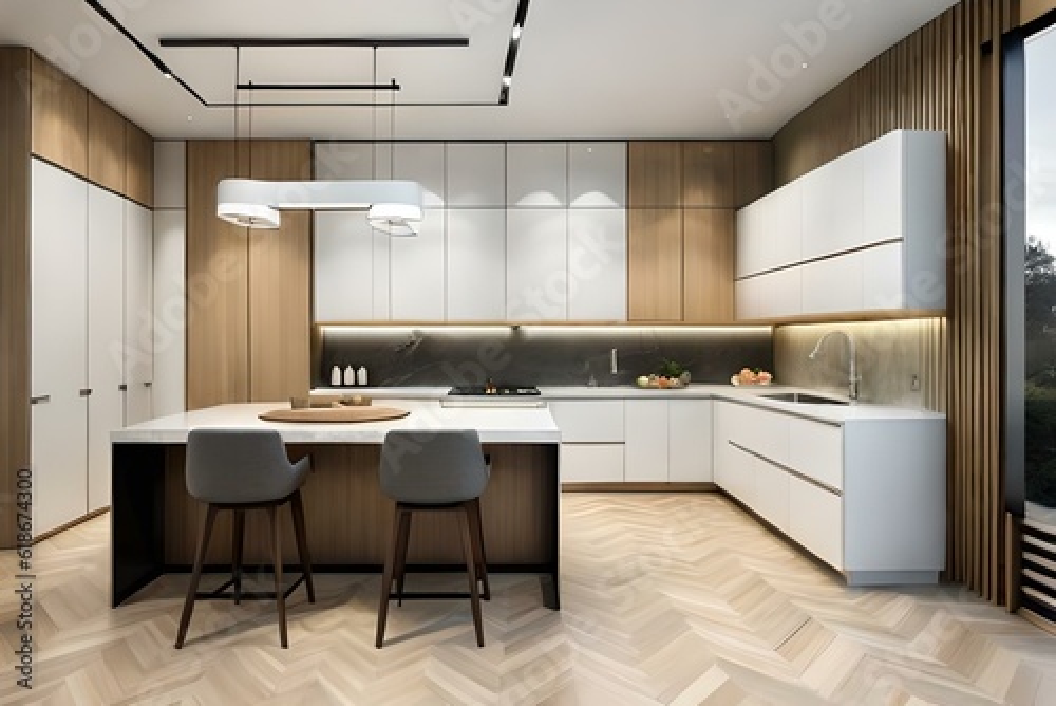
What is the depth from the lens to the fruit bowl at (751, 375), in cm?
566.4
